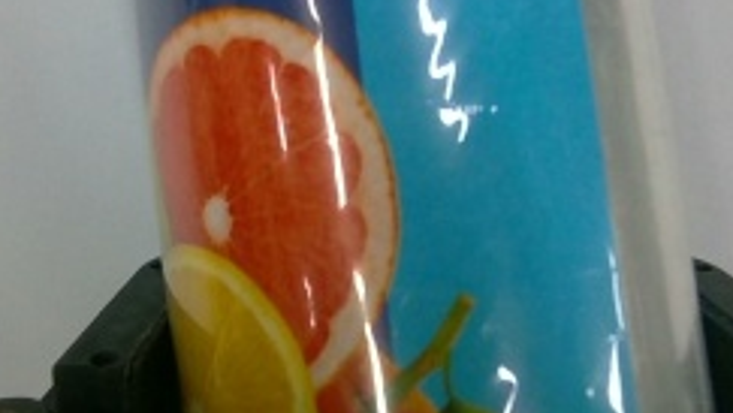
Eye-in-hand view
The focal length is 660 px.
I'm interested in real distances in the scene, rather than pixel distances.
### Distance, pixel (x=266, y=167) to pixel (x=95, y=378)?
2.7 centimeters

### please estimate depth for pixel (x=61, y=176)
I'd estimate 10.2 centimeters.

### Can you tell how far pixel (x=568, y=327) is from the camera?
Looks like 5.2 centimeters.

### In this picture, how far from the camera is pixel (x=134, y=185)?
Depth: 10.3 centimeters.

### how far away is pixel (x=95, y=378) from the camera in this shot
That's 6.0 centimeters.

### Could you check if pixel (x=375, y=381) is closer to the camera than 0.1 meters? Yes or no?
yes

